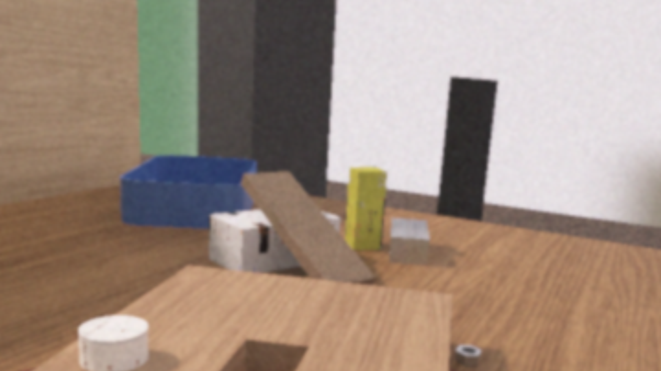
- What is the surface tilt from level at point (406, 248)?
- 89°
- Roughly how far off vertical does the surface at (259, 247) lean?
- 0°
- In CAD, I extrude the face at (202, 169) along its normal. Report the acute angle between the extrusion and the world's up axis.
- 90°
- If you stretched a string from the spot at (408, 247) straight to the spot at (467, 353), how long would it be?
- 19.3 cm
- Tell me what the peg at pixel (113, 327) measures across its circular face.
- 2.6 cm
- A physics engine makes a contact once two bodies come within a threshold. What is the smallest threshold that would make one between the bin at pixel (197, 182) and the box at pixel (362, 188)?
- 10.8 cm
